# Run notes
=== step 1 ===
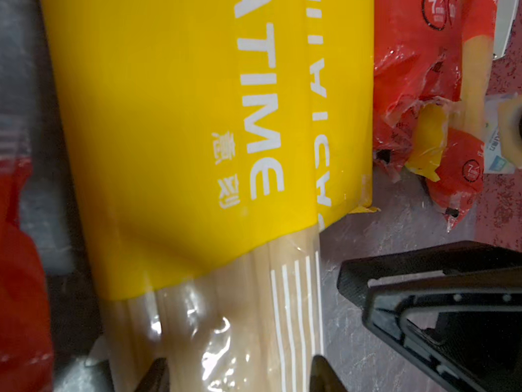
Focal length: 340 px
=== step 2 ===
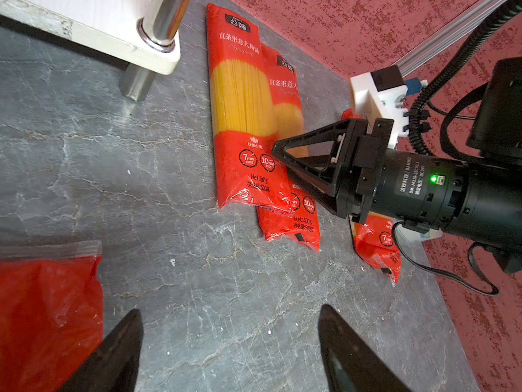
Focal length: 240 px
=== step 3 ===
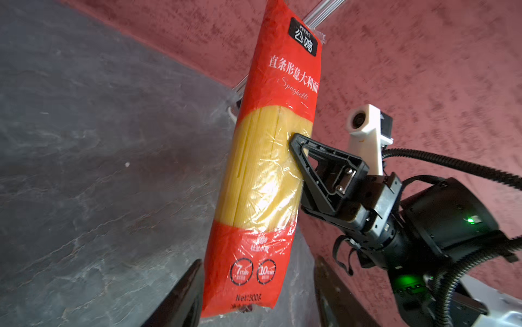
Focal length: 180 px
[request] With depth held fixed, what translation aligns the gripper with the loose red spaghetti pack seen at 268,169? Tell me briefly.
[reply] Shift 1.0 cm right and 0.7 cm up.
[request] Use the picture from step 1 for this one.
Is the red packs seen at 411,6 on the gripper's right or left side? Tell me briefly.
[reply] For the red packs seen at 411,6, it's right.
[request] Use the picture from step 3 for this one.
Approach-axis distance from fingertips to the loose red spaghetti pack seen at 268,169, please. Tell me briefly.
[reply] Roughly 8.6 cm ahead of the tips.
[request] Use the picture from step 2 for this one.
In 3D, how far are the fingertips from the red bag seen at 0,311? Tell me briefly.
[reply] The red bag seen at 0,311 is 10.4 cm away.
